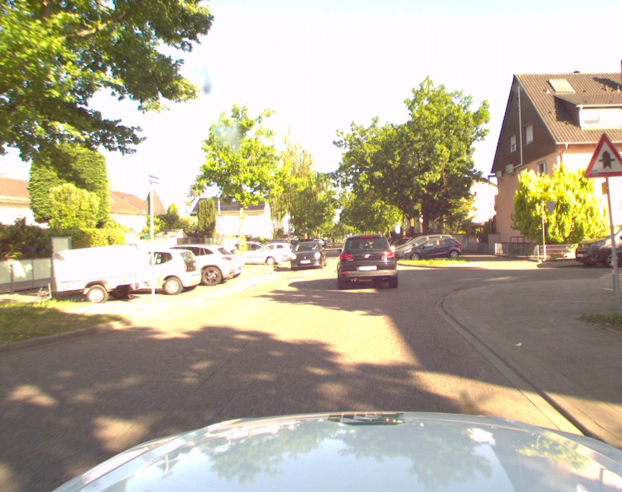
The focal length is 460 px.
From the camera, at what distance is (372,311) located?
9.73 metres

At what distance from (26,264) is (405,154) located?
2500 centimetres

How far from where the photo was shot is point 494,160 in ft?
122

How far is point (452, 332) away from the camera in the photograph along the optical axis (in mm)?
7348

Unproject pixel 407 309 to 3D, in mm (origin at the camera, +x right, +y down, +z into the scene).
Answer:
(2135, 1349, 9886)

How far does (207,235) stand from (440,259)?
18.7m

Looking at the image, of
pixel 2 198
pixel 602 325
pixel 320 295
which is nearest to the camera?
pixel 602 325

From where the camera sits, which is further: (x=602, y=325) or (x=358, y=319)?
(x=358, y=319)

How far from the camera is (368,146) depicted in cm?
3511

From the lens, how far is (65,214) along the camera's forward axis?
85.8 ft

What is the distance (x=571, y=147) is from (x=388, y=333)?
981 inches

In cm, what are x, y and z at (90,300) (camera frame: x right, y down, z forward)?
(-576, 143, 1310)

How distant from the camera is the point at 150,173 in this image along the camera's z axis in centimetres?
1240

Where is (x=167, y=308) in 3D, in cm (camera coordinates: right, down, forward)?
(-344, 152, 1187)

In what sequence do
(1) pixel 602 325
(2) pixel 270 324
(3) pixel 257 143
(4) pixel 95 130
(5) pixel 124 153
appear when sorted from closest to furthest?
(1) pixel 602 325
(2) pixel 270 324
(4) pixel 95 130
(5) pixel 124 153
(3) pixel 257 143

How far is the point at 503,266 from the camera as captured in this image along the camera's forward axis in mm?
21612

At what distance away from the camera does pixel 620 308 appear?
25.7ft

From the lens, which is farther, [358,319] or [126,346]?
[358,319]

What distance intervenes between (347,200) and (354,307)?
66.2 m

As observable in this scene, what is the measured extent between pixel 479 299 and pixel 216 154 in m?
20.9

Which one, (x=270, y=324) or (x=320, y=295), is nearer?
(x=270, y=324)

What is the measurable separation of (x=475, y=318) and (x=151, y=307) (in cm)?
756

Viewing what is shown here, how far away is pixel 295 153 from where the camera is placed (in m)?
45.9
